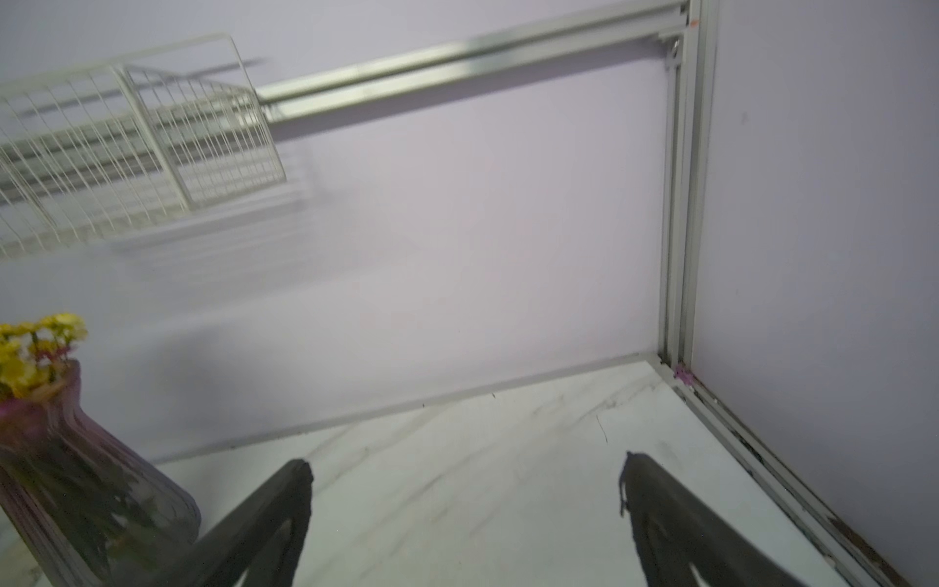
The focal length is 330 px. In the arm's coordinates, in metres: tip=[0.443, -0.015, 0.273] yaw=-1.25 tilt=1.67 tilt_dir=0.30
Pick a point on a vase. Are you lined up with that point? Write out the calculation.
Vase: pixel (77, 483)
Where the gripper would land if lowered vertically: below the picture
Error right in the picture ≈ -0.364 m
Error up in the picture ≈ 0.135 m
Picture right, in the arm's axes = (cos(yaw), sin(yaw)) = (cos(-1.25), sin(-1.25)) = (0.315, -0.949)
Picture up, in the arm's axes = (-sin(yaw), cos(yaw)) = (0.949, 0.315)
Move = error right · picture right + error up · picture up = -0.364 · (0.315, -0.949) + 0.135 · (0.949, 0.315) = (0.013, 0.388) m
Goal = tip + move = (0.443, -0.015) + (0.013, 0.388) = (0.456, 0.373) m
Distance to move = √(0.013² + 0.388²) = 0.388 m
Lined up (within 0.02 m)? 0.388 ≥ 0.02, so no
